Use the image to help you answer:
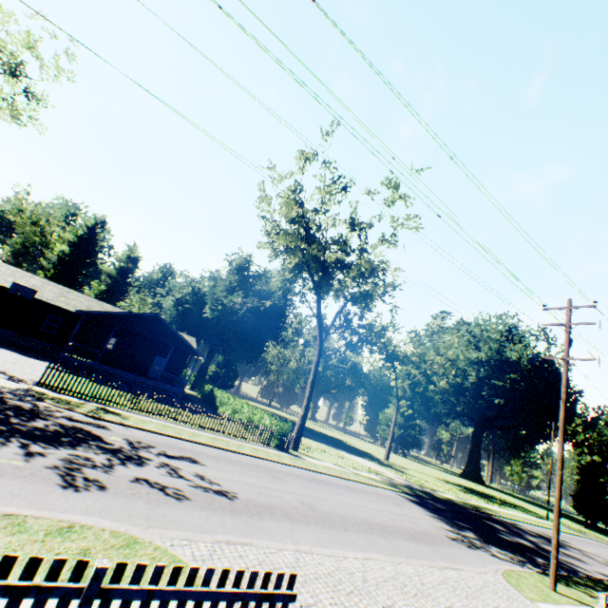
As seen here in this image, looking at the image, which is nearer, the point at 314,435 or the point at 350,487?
the point at 350,487

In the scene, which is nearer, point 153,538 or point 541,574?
point 153,538

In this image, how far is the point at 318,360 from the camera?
25.5 metres

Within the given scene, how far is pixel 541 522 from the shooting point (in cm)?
3312

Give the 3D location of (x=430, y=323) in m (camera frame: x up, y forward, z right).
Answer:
(-4.98, 77.81, 32.46)

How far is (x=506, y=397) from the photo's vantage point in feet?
176

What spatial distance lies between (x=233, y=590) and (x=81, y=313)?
2947cm

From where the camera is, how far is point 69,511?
5.98 m

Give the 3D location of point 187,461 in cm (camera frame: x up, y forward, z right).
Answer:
(-602, 1165, -446)

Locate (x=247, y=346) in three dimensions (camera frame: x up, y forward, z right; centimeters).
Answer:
(-618, 4441, -826)

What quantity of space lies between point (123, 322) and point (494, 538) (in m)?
30.5

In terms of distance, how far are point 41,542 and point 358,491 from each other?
15555mm

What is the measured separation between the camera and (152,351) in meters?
32.0

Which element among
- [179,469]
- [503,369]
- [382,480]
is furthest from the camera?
[503,369]

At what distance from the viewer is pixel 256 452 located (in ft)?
56.3

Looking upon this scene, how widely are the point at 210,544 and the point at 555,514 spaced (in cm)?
1339

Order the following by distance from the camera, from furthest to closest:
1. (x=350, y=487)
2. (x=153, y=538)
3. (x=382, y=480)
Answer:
1. (x=382, y=480)
2. (x=350, y=487)
3. (x=153, y=538)

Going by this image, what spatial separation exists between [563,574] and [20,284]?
4082cm

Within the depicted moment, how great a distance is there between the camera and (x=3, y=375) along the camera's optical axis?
14.9 meters

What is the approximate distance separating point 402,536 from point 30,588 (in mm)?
12555

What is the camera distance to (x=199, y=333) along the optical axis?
4634 centimetres

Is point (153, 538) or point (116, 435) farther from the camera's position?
point (116, 435)

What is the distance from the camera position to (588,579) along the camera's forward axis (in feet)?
48.0
